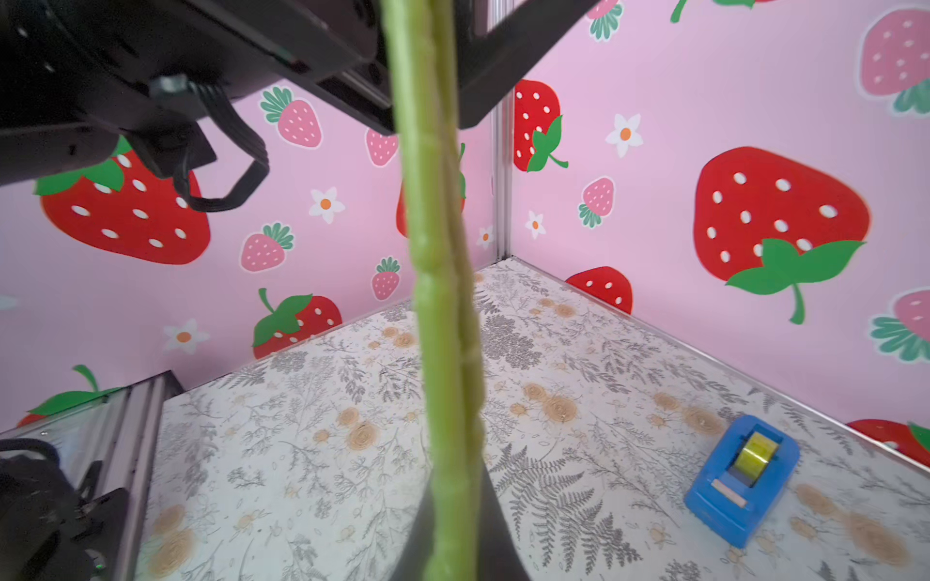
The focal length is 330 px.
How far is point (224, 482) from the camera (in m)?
0.39
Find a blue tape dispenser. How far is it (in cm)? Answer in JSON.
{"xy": [737, 487], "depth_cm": 30.8}
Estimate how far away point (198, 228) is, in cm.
50.5
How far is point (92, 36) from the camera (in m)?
0.09
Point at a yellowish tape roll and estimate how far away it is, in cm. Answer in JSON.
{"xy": [757, 452], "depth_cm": 31.5}
